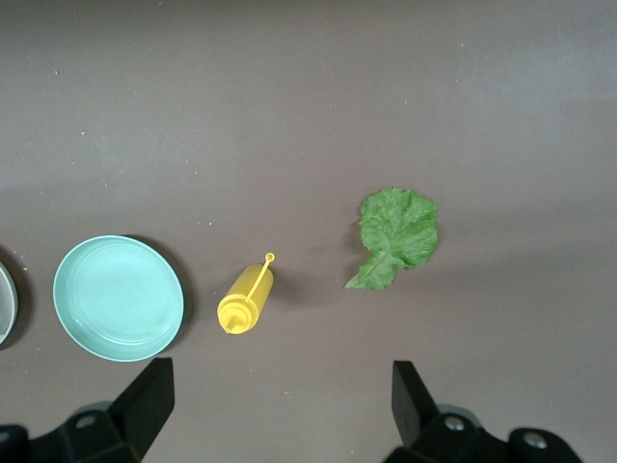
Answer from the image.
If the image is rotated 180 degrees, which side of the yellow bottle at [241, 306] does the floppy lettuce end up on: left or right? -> Left.
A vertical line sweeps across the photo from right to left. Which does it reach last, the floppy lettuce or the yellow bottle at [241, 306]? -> The yellow bottle.
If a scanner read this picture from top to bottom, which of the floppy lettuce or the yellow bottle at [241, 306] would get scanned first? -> The floppy lettuce.
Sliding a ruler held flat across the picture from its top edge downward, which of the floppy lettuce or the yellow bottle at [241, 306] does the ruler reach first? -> The floppy lettuce.
